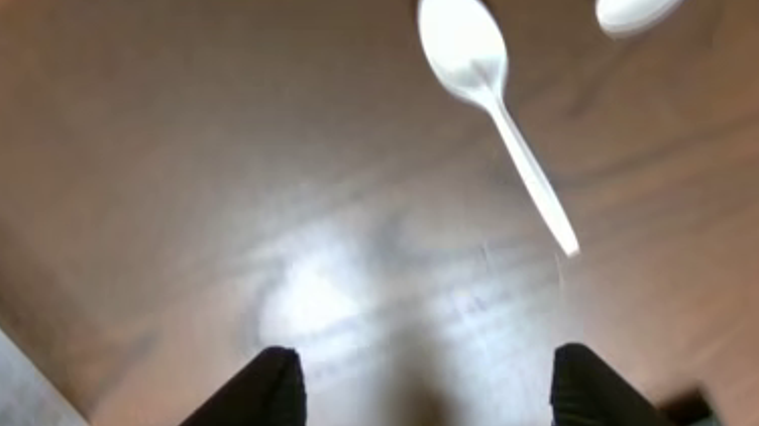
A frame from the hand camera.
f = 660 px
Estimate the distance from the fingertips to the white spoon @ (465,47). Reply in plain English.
I'd put it at 24.3 cm.
